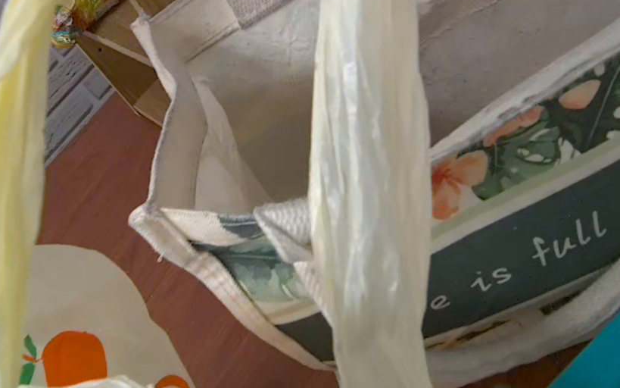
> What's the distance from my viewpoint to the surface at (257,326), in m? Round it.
0.26 m
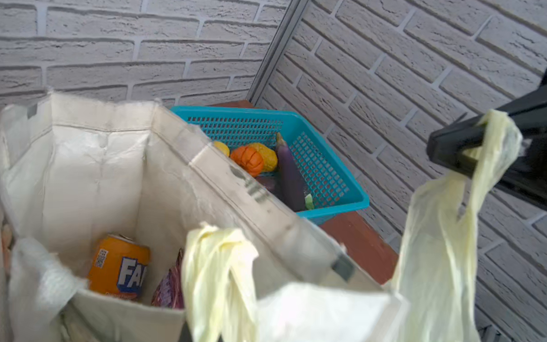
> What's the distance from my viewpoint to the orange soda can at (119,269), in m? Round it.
0.31 m
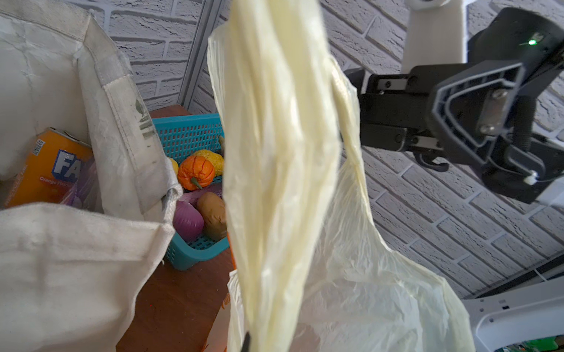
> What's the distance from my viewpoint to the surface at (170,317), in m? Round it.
0.33 m
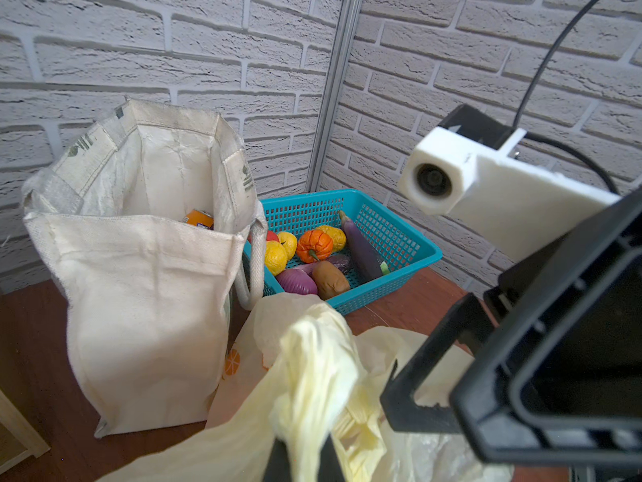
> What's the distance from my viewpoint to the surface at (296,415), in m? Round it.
0.08 m
